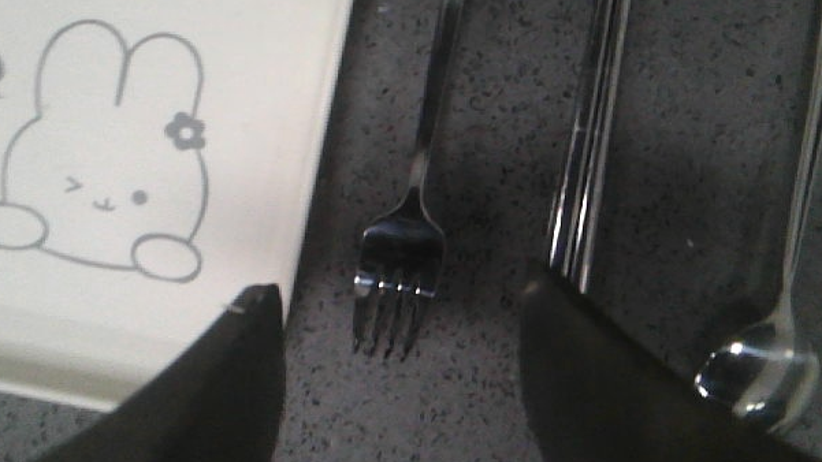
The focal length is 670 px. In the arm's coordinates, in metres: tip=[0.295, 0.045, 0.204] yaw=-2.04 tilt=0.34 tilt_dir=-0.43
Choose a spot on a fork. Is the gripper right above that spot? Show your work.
Fork: pixel (402, 254)
Where the gripper would land: (411, 247)
Error right in the picture ≈ -0.003 m
Error up in the picture ≈ -0.003 m
Picture right, in the arm's axes = (cos(yaw), sin(yaw)) = (cos(-2.04), sin(-2.04)) = (-0.452, -0.892)
Picture up, in the arm's axes = (-sin(yaw), cos(yaw)) = (0.892, -0.452)
Move = error right × picture right + error up × picture up = -0.003 × (-0.452, -0.892) + (-0.003) × (0.892, -0.452) = (-0.001, 0.004) m
Target = tip + move = (0.295, 0.045) + (-0.001, 0.004) = (0.294, 0.049) m
Length of the move = √((-0.001)² + 0.004²) = 0.004 m
Lined up (within 0.02 m)? 0.004 < 0.02, so yes
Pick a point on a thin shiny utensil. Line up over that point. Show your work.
Thin shiny utensil: pixel (572, 216)
Where the gripper would land: (411, 247)
Error right in the picture ≈ 0.049 m
Error up in the picture ≈ 0.008 m
Picture right, in the arm's axes = (cos(yaw), sin(yaw)) = (cos(-2.04), sin(-2.04)) = (-0.452, -0.892)
Picture up, in the arm's axes = (-sin(yaw), cos(yaw)) = (0.892, -0.452)
Move = error right × picture right + error up × picture up = 0.049 × (-0.452, -0.892) + 0.008 × (0.892, -0.452) = (-0.015, -0.047) m
Target = tip + move = (0.295, 0.045) + (-0.015, -0.047) = (0.280, -0.002) m
Length of the move = √((-0.015)² + (-0.047)²) = 0.049 m
Lined up to begin with (within 0.02 m)? 0.049 ≥ 0.02, so no
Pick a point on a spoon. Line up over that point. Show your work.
Spoon: pixel (763, 371)
Where the gripper would land: (411, 247)
Error right in the picture ≈ 0.109 m
Error up in the picture ≈ -0.042 m
Picture right, in the arm's axes = (cos(yaw), sin(yaw)) = (cos(-2.04), sin(-2.04)) = (-0.452, -0.892)
Picture up, in the arm's axes = (-sin(yaw), cos(yaw)) = (0.892, -0.452)
Move = error right × picture right + error up × picture up = 0.109 × (-0.452, -0.892) + (-0.042) × (0.892, -0.452) = (-0.087, -0.078) m
Target = tip + move = (0.295, 0.045) + (-0.087, -0.078) = (0.208, -0.033) m
Length of the move = √((-0.087)² + (-0.078)²) = 0.117 m
Lined up to begin with (within 0.02 m)? 0.117 ≥ 0.02, so no
